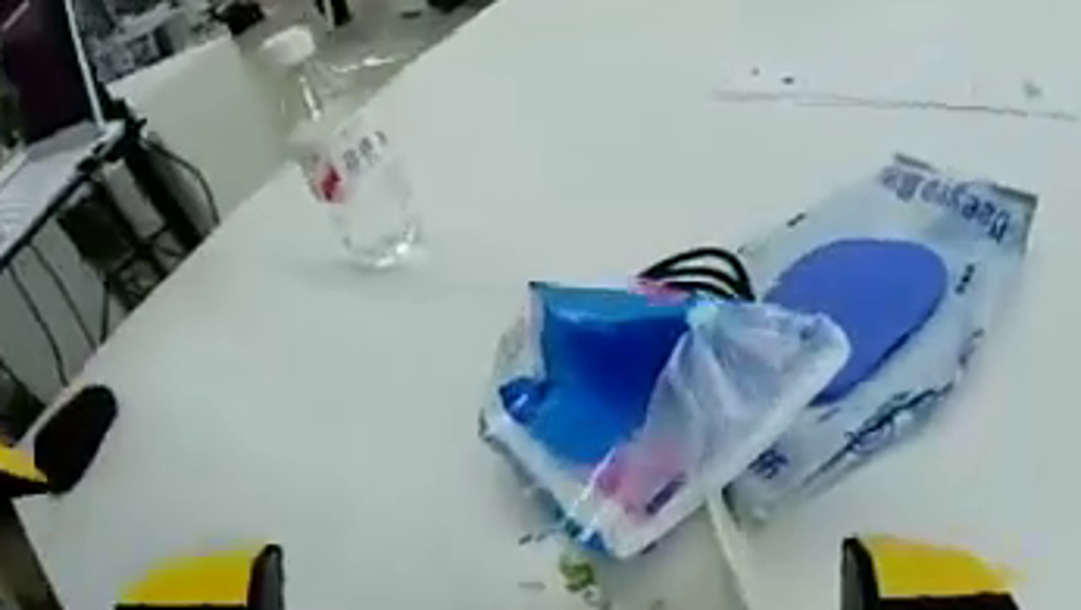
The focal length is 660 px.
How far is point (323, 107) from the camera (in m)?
0.389
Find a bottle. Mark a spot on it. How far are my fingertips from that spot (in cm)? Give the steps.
Where the fingertips would meet: at (613, 540), depth ~ 12.8 cm
Bottle: at (348, 164), depth ~ 40.2 cm
Forward = object depth - fingertip depth = 40.2 - 12.8 = 27.4 cm
Right of the fingertips ~ -14.4 cm
Down from the fingertips ~ -12.2 cm
Distance = sqrt(forward**2 + right**2 + down**2) = sqrt(27.4**2 + (-14.4)**2 + (-12.2)**2) = 33.3 cm
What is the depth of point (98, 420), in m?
0.409
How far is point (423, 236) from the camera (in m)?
0.473
